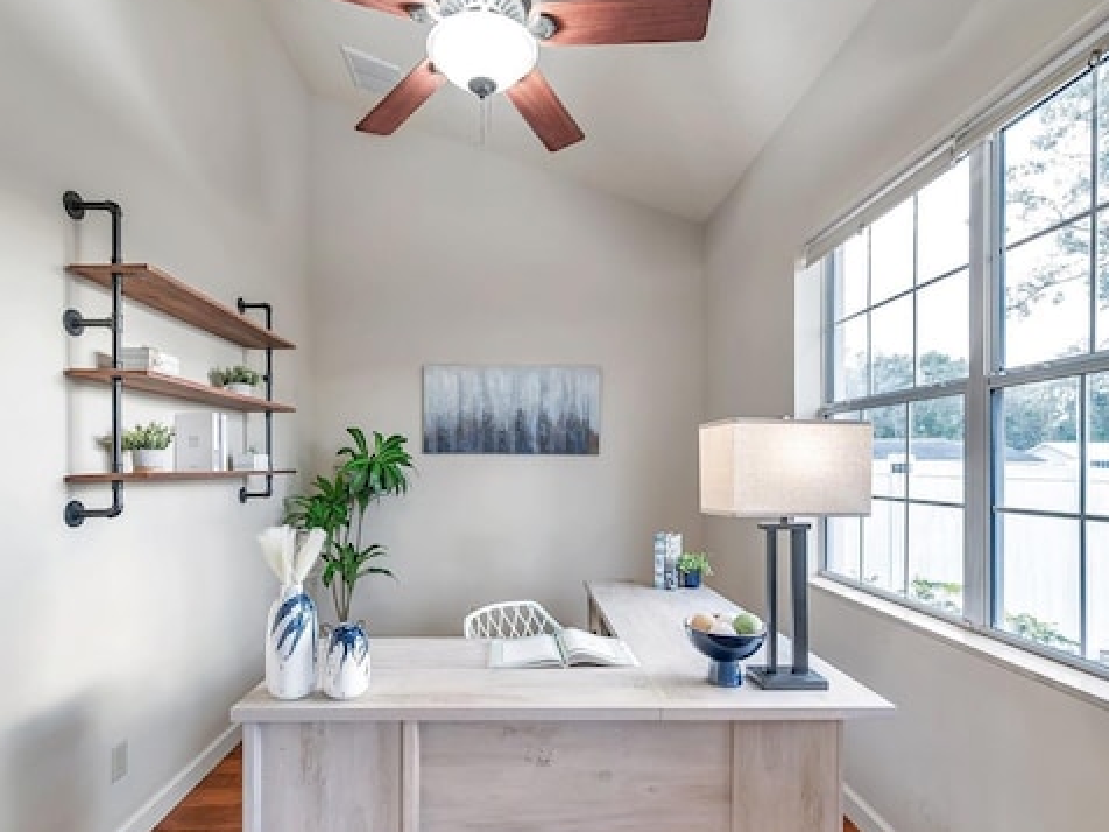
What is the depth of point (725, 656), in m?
1.53
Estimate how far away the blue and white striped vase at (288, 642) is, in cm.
142.8
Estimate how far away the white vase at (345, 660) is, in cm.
143.1
